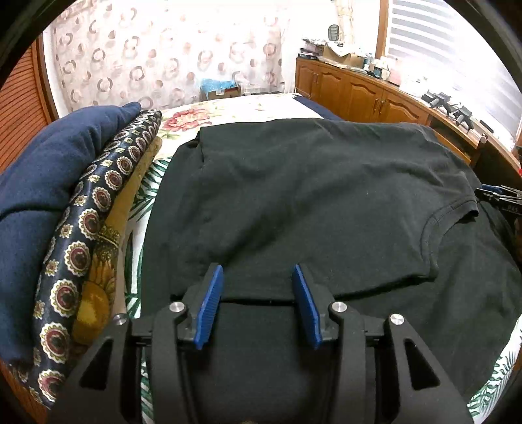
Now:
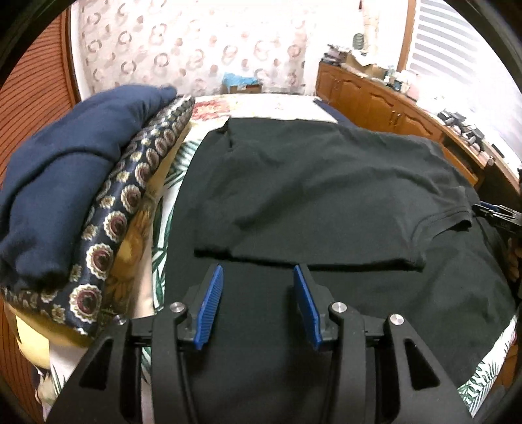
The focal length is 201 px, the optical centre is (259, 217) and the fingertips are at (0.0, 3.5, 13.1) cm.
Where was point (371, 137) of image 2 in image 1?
[362, 130]
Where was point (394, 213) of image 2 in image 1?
[398, 214]
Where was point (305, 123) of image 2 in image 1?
[286, 122]
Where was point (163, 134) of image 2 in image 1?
[117, 163]
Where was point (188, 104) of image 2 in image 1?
[151, 121]
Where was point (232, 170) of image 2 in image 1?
[204, 190]
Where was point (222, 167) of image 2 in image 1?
[192, 188]
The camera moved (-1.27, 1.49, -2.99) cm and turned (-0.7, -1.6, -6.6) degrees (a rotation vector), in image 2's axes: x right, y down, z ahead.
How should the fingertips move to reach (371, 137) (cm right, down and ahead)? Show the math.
Same point in image 1: (362, 130)
Lens distortion: too large to triangulate
Depth by eye ≈ 25.3 cm
Right of the camera ≈ 17.0 cm
Down from the camera ≈ -12.1 cm
Offset = (right, down, depth) - fingertips = (17.0, -12.1, 25.3) - (0.0, 3.5, 13.1) = (17.0, -15.6, 12.2) cm
Would the fingertips close on that exact spot? no
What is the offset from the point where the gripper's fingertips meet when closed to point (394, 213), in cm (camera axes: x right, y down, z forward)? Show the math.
Same point in image 1: (398, 214)
Lens distortion: too large to triangulate
Depth by eye ≈ 17.5 cm
Right of the camera ≈ 14.1 cm
Down from the camera ≈ -0.4 cm
Offset = (right, down, depth) - fingertips = (14.1, -0.4, 17.5) - (0.0, 3.5, 13.1) = (14.1, -3.9, 4.4) cm
Would the fingertips close on that exact spot? no
